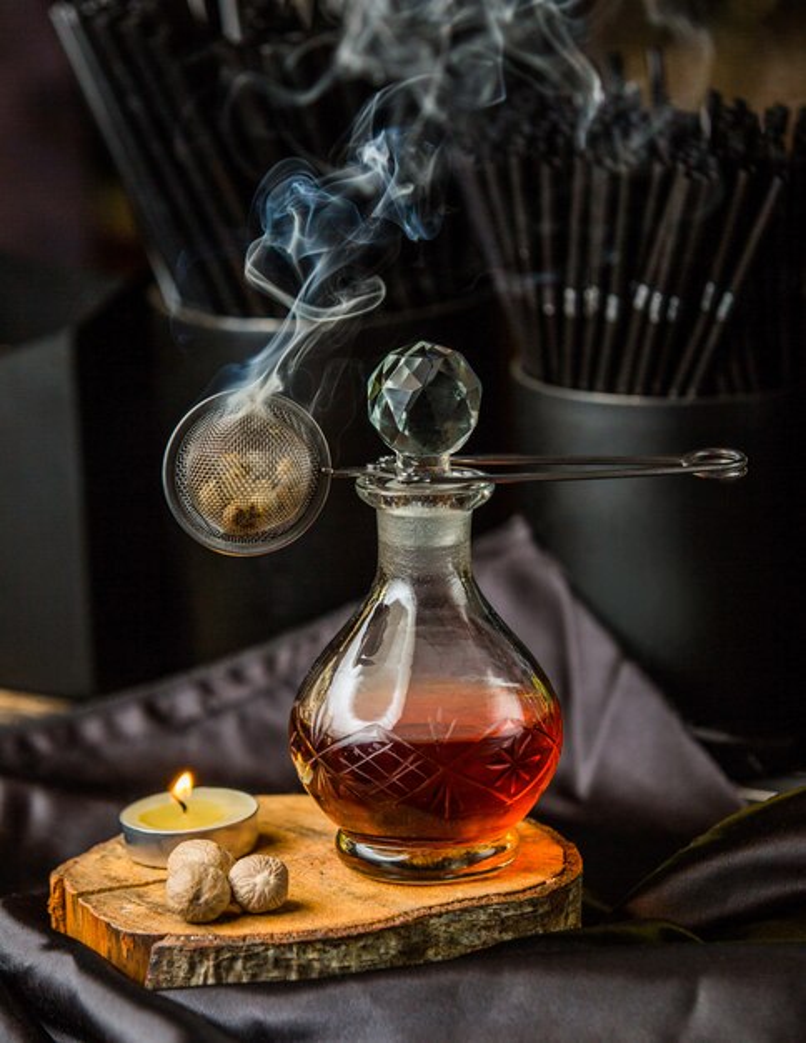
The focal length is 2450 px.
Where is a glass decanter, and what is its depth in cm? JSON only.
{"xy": [425, 662], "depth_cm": 70.4}
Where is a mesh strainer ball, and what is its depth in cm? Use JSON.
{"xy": [247, 474], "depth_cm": 70.5}
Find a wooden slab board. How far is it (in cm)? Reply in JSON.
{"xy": [310, 910], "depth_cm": 69.0}
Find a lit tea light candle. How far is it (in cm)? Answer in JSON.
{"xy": [189, 820], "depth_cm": 73.6}
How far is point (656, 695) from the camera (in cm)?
88.9
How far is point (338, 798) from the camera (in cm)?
70.6
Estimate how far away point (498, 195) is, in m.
0.89
